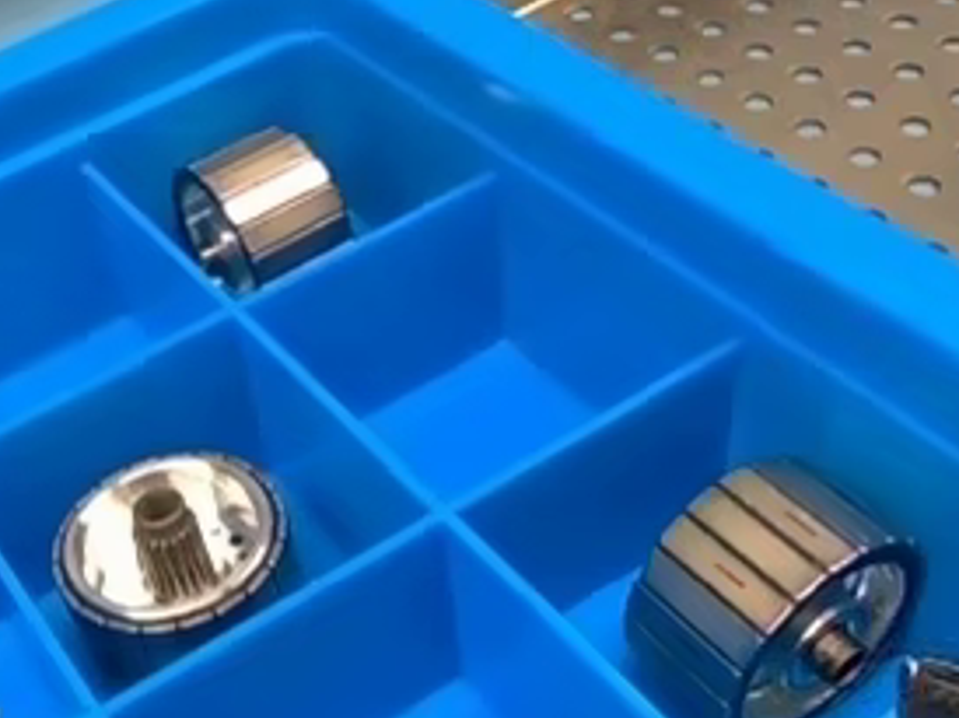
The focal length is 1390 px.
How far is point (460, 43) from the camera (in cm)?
23.0
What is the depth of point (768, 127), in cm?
30.4
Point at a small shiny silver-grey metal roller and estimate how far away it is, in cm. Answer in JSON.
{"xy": [775, 586], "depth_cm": 17.1}
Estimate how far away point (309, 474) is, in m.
0.221
